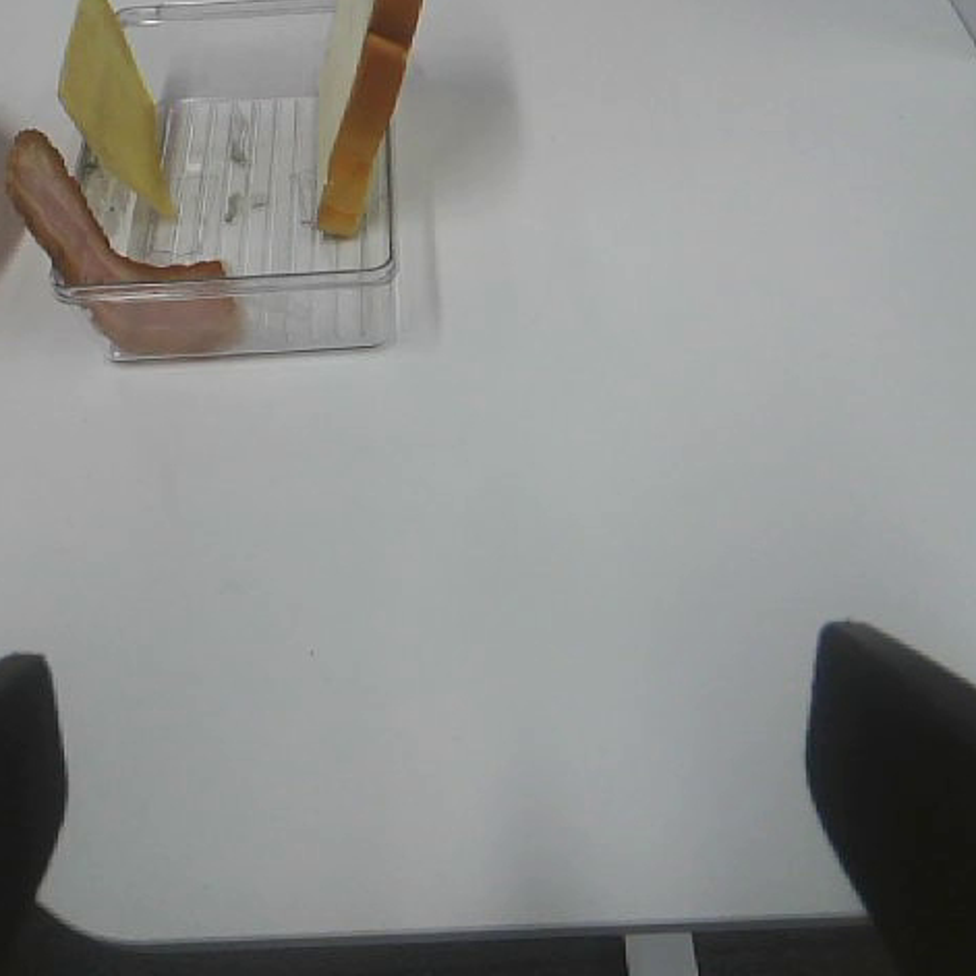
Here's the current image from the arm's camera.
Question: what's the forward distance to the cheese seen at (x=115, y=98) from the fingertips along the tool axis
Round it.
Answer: 39 cm

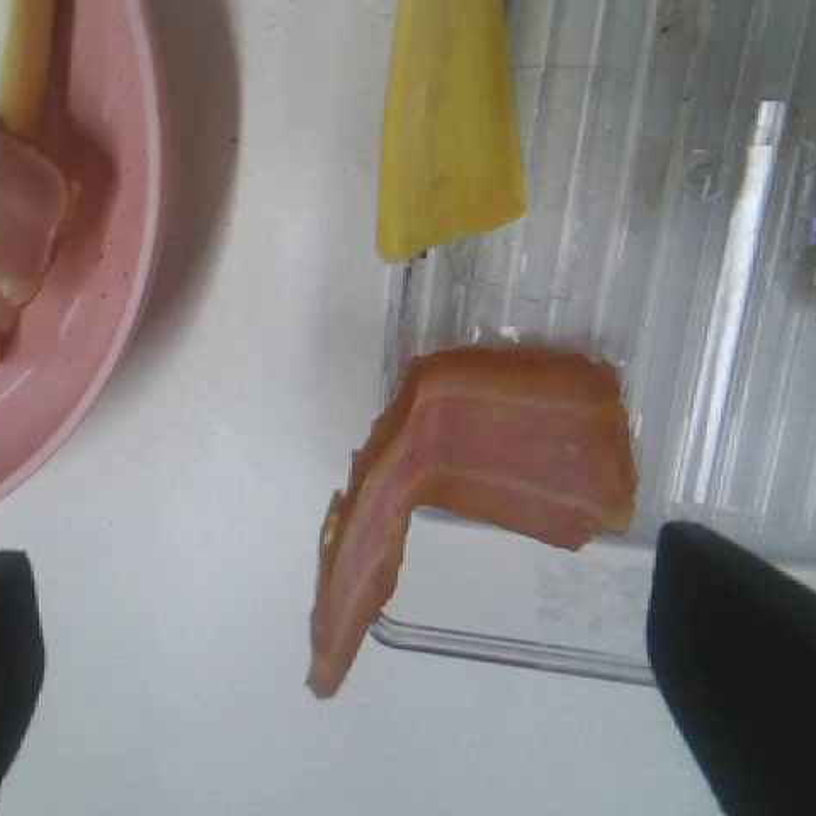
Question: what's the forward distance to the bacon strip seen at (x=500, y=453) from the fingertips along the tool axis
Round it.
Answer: 9 cm

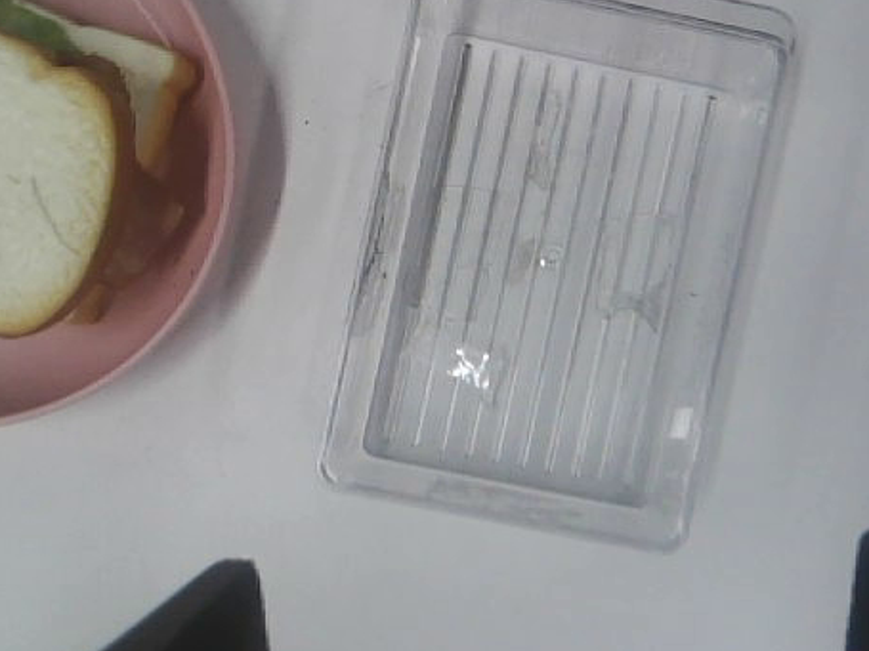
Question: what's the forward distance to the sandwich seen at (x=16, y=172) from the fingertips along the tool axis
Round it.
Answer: 22 cm

